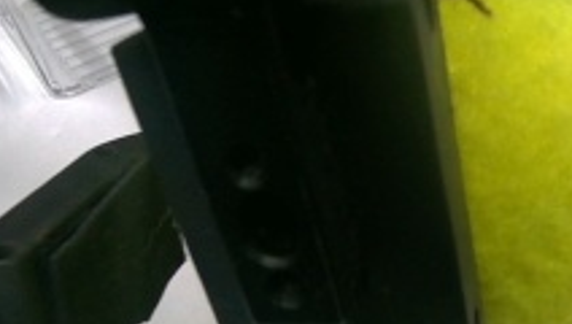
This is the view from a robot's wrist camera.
point (x=17, y=128) vs point (x=84, y=309) nearer	point (x=84, y=309)
depth at point (x=41, y=152)	22 centimeters
straight-line distance point (x=168, y=311) to point (x=41, y=152)	9 centimeters
measured distance point (x=352, y=60) to point (x=84, y=309)	5 centimeters
more distant: point (x=71, y=311) or point (x=352, y=60)	point (x=71, y=311)
depth of point (x=168, y=311)	16 centimeters
point (x=373, y=211) depth estimate	4 centimeters
